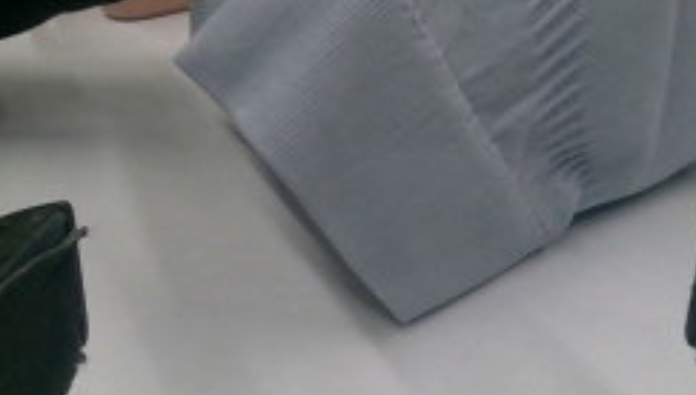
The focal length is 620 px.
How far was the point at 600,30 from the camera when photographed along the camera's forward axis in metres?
0.197

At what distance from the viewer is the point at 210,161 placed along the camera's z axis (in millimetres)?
288

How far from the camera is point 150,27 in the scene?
0.426 meters

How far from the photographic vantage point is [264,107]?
18.4 centimetres

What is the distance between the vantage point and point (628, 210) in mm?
242

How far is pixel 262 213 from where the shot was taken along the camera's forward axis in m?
0.254

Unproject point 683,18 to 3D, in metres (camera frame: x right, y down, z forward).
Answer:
(0.116, -0.062, 0.216)

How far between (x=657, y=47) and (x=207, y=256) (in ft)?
0.568

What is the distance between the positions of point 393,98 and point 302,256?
7.6 cm

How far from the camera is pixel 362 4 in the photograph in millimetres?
176

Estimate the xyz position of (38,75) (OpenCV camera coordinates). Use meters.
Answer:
(-0.187, -0.074, 0.368)

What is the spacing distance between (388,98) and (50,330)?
12.5cm

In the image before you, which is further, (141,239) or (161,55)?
(161,55)

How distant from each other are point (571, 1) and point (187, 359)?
16.4 cm

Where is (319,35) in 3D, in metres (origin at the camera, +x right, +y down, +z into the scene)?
(-0.008, -0.046, 0.176)

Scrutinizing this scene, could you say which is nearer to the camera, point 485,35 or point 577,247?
point 485,35

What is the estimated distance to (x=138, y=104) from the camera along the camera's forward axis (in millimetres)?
336

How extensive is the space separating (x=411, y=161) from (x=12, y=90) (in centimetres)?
27.6

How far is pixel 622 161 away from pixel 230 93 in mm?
139

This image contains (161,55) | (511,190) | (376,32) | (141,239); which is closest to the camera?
(376,32)

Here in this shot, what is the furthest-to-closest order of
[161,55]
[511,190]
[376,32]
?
[161,55] → [511,190] → [376,32]

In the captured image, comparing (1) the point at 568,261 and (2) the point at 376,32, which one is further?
(1) the point at 568,261

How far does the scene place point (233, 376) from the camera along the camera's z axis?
0.617 ft
